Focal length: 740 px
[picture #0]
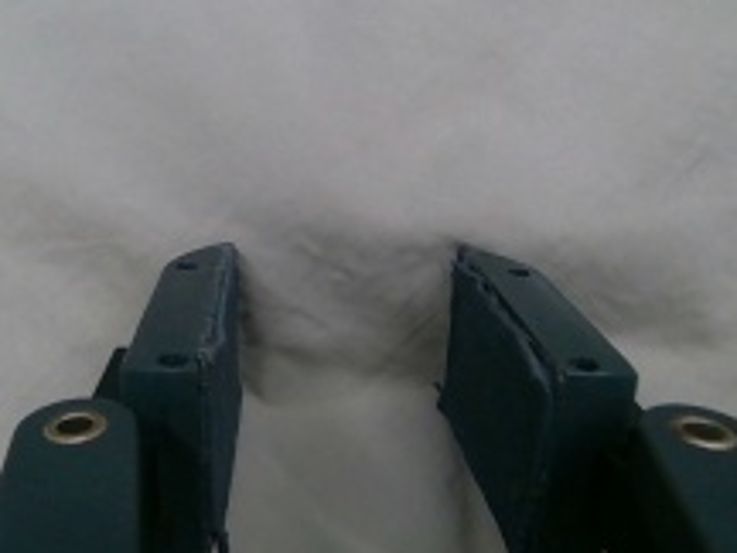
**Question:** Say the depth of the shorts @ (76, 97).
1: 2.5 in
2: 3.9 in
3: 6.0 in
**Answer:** 3

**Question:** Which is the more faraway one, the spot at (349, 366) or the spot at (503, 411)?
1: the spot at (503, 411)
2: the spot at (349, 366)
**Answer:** 2

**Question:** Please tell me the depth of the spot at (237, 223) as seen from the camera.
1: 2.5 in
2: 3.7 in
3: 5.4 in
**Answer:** 3

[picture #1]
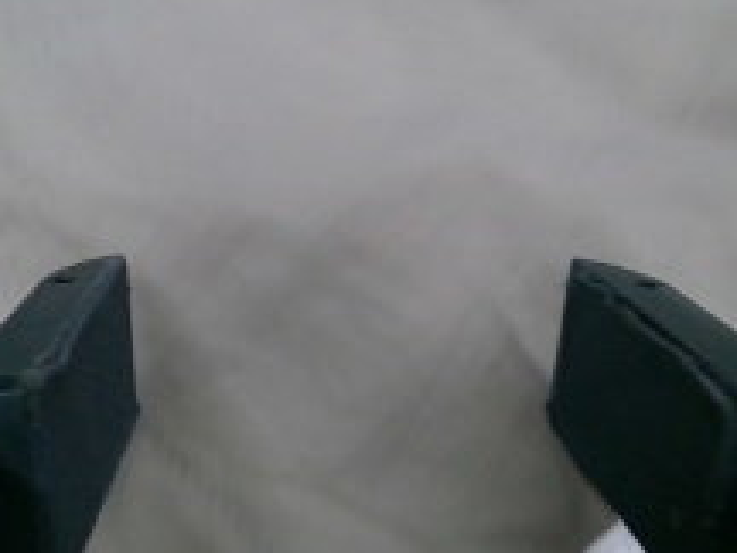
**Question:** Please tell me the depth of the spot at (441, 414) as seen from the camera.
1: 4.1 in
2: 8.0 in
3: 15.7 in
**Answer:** 1

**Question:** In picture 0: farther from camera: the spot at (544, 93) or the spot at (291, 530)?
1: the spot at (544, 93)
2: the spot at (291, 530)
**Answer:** 1

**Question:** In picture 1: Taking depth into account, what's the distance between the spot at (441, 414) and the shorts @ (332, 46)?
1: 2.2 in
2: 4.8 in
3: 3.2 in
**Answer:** 3

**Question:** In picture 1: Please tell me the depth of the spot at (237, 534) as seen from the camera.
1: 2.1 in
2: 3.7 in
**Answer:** 2

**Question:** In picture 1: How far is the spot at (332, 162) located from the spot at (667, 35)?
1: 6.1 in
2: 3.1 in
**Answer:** 2

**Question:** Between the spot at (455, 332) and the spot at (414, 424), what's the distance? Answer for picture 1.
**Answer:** 0.6 in.

